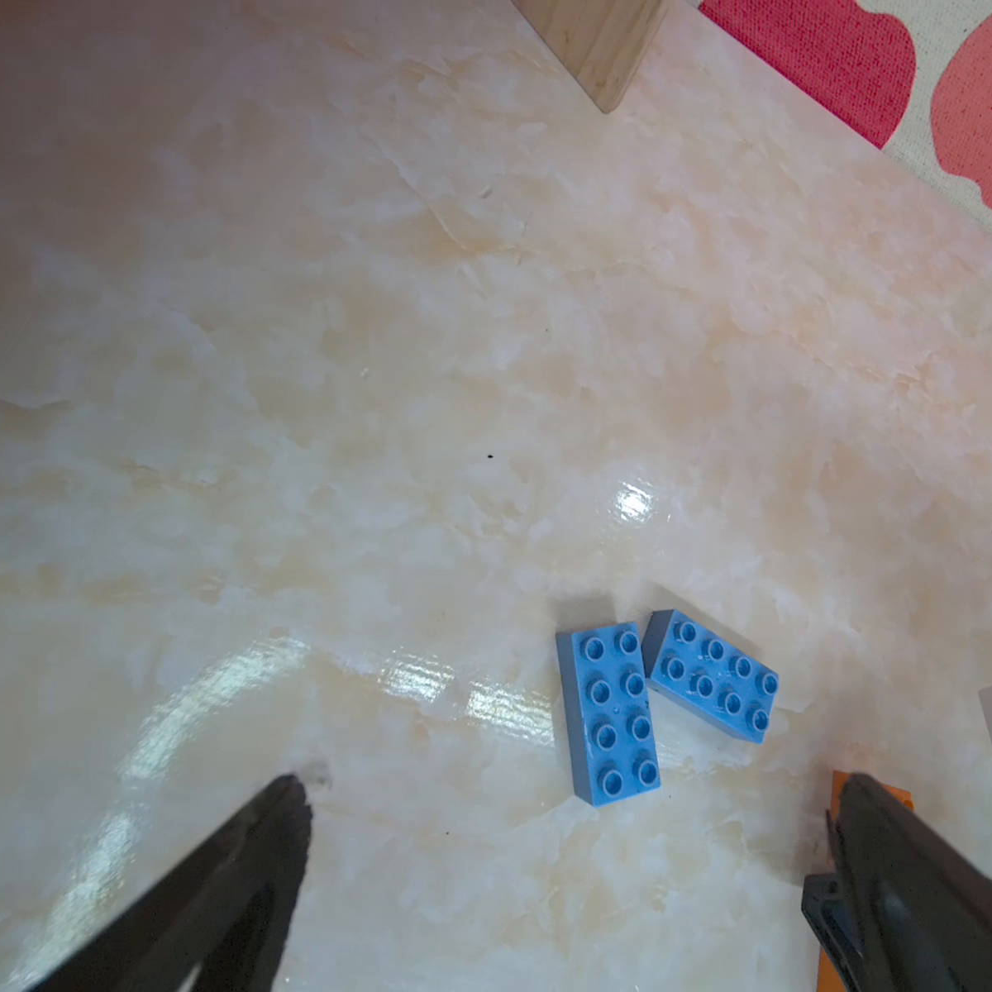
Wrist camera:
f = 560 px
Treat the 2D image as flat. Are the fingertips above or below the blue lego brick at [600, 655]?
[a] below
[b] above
a
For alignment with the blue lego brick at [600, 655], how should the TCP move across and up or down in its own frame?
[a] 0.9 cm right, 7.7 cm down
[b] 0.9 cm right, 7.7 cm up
a
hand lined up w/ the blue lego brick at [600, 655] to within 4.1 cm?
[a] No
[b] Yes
a
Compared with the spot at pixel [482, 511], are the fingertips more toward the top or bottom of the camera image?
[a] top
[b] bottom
b
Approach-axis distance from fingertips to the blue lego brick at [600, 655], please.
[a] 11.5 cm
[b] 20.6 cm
a
